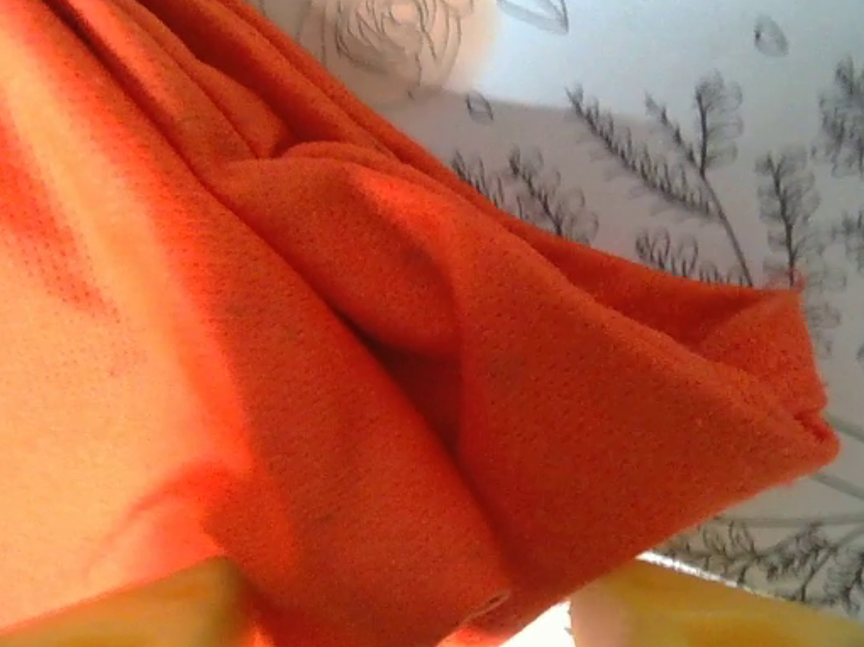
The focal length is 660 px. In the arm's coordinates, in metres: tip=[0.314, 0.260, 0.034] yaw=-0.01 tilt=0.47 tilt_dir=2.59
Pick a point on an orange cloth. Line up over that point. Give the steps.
Orange cloth: pixel (185, 314)
Spot straight below the gripper: (414, 581)
Gap right in the image ≈ -0.023 m
Gap up in the image ≈ 0.039 m
Image right, in the arm's axes = (cos(yaw), sin(yaw)) = (cos(-0.01), sin(-0.01)) = (1.000, -0.010)
Image up, in the arm's axes = (-sin(yaw), cos(yaw)) = (0.010, 1.000)
Move = gap right * image right + gap up * image up = -0.023 * (1.000, -0.010) + 0.039 * (0.010, 1.000) = (-0.023, 0.039) m
Goal = tip + move = (0.314, 0.260) + (-0.023, 0.039) = (0.291, 0.299) m
Distance to move = sqrt((-0.023)^2 + 0.039^2) = 0.045 m
Lined up before moving (within 0.02 m)? 0.045 >= 0.02, so no
